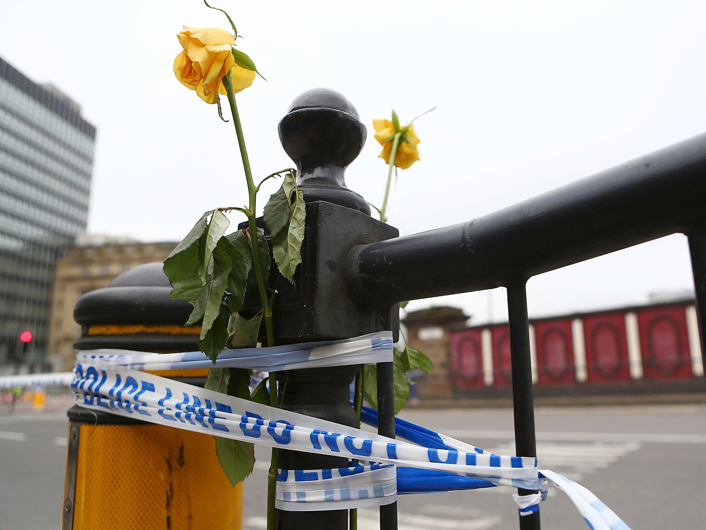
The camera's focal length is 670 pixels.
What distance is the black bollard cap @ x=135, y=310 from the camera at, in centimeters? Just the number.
94.5

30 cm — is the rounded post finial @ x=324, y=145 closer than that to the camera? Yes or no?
No

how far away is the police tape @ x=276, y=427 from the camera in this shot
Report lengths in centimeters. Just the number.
81.0

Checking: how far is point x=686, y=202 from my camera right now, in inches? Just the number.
28.0

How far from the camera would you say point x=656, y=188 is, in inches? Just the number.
28.0

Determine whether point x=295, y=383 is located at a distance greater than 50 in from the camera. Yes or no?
No

